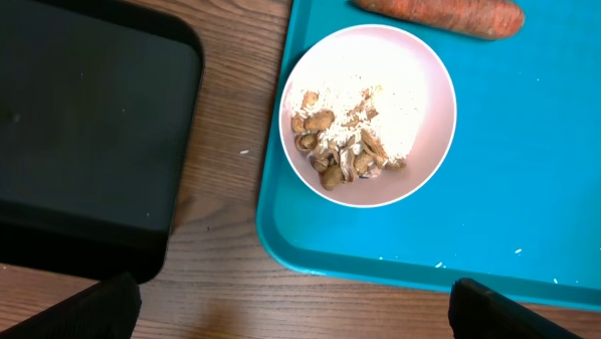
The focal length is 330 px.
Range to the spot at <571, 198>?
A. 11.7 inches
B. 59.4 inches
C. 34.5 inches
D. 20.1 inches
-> A.
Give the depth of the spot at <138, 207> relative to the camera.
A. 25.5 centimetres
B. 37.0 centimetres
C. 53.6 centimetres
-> A.
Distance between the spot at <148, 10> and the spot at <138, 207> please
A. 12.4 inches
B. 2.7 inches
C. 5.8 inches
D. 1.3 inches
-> C.
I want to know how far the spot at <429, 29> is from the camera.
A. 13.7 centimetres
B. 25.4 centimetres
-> B.
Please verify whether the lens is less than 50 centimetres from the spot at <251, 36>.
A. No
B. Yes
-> B.
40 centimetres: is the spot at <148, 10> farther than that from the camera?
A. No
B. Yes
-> A.
